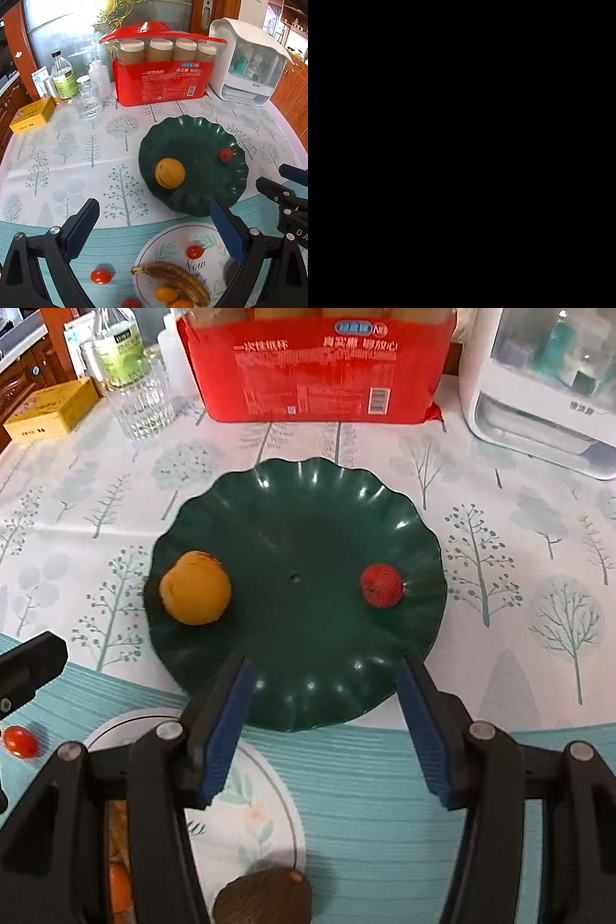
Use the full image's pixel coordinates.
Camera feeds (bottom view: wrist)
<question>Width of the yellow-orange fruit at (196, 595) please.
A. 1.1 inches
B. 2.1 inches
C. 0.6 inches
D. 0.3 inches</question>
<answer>B. 2.1 inches</answer>
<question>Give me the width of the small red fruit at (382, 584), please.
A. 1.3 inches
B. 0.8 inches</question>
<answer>A. 1.3 inches</answer>
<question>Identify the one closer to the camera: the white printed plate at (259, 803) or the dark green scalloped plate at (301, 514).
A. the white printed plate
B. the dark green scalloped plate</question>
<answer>A. the white printed plate</answer>
